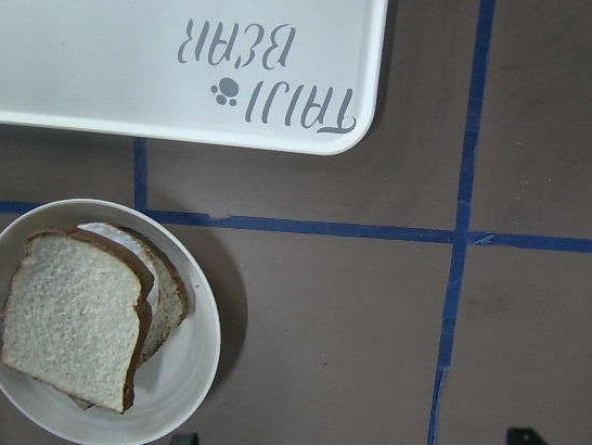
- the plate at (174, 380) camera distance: 0.415 meters
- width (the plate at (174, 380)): 0.199 meters
